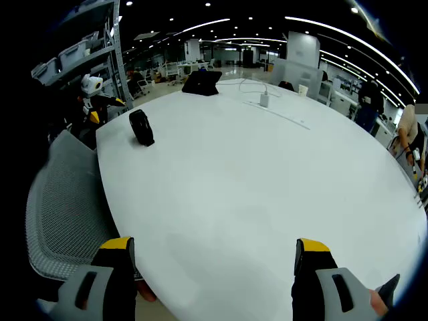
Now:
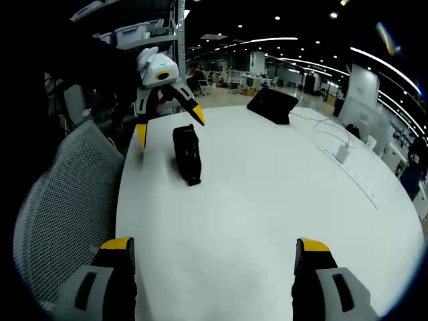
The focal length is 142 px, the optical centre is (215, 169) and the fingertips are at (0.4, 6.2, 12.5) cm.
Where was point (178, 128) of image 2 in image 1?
[132, 113]
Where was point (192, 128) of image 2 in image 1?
[141, 110]
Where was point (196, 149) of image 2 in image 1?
[146, 121]
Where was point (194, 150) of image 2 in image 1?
[145, 122]
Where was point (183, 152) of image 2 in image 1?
[139, 124]
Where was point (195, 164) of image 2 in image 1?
[148, 131]
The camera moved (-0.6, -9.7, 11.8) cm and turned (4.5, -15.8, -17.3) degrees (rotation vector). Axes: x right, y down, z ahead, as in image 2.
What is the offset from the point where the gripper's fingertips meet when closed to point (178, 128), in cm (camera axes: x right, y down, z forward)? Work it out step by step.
Same point in image 1: (132, 113)
Lens distortion: too large to triangulate
Depth by eye: about 27.6 cm
Right of the camera: about -7.5 cm
Down from the camera: about -8.6 cm
From the fingertips = (right, down, depth) - fingertips = (-7.5, -8.6, 27.6) - (0.4, 6.2, 12.5) = (-7.9, -14.8, 15.1) cm
Between the fingers? no
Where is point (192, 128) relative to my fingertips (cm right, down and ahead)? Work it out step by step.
Same point in image 1: (141, 110)
Lens distortion: too large to triangulate
Depth by eye: about 27.4 cm
Right of the camera: about -4.5 cm
Down from the camera: about -8.2 cm
From the fingertips = (right, down, depth) - fingertips = (-4.5, -8.2, 27.4) - (0.4, 6.2, 12.5) = (-4.9, -14.4, 14.9) cm
Between the fingers? no
